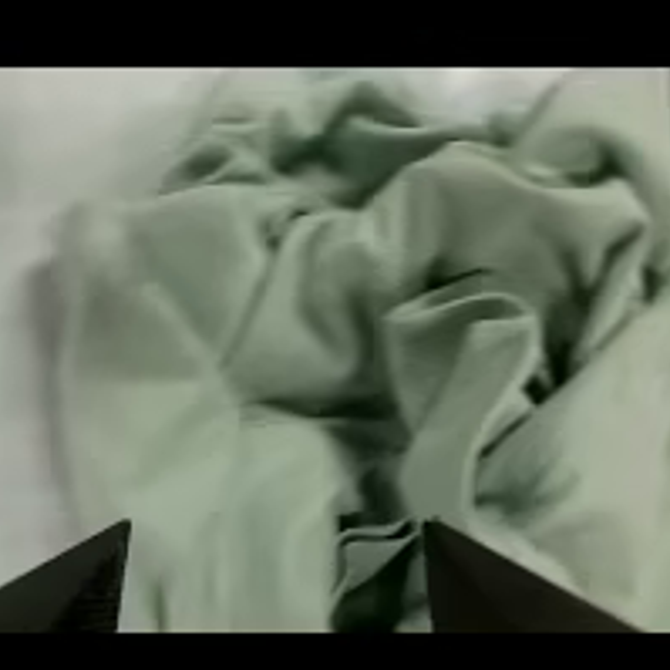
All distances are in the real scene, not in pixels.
Prompt: How distant is the point at (223, 469) from the point at (382, 271)? Reply in plain English.
Response: The distance of the point at (382, 271) from the point at (223, 469) is about 0.100m.

Prompt: How much distance separates the camera from the point at (92, 291)? Reply in plain English.
Response: In this image, the depth of the point at (92, 291) is roughly 0.292m.

Prompt: How far away from the viewer does the point at (72, 190) sit? Reply in plain English.
Response: Measured from the camera, the point at (72, 190) is 0.313m away.

Prompt: how far between the point at (75, 149) and the point at (92, 291)
Reply in plain English.
Response: The point at (75, 149) and the point at (92, 291) are 0.066m apart.

Prompt: How far does the point at (203, 180) lie from the point of view of this shot? Reply in plain English.
Response: Relative to the camera, the point at (203, 180) sits at a depth of 0.326m.

